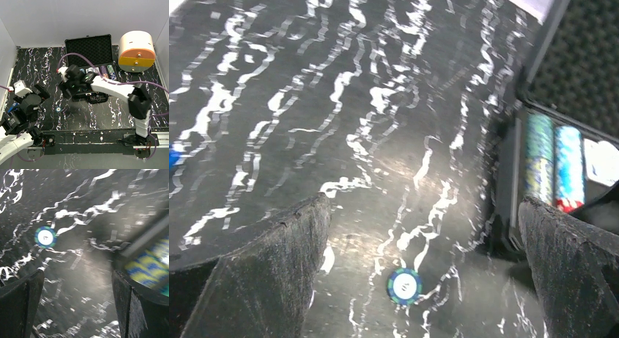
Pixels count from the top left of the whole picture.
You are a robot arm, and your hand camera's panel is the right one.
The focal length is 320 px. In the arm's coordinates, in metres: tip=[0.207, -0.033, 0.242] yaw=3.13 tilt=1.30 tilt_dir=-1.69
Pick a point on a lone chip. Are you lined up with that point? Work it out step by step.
Lone chip: at (405, 286)
Spot straight below the gripper: (345, 257)
Offset right in the image ≈ 0.069 m
Offset up in the image ≈ -0.028 m
Image right, in the arm's axes = (cos(yaw), sin(yaw)) = (cos(3.13), sin(3.13)) = (-1.000, 0.012)
Image up, in the arm's axes = (-sin(yaw), cos(yaw)) = (-0.012, -1.000)
Move = offset right · image right + offset up · image up = 0.069 · (-1.000, 0.012) + (-0.028) · (-0.012, -1.000) = (-0.069, 0.029) m
Goal = tip + move = (0.207, -0.033) + (-0.069, 0.029) = (0.138, -0.004) m
Distance to move = √((-0.069)² + 0.029²) = 0.075 m
Lined up (within 0.02 m)? 0.075 ≥ 0.02, so no
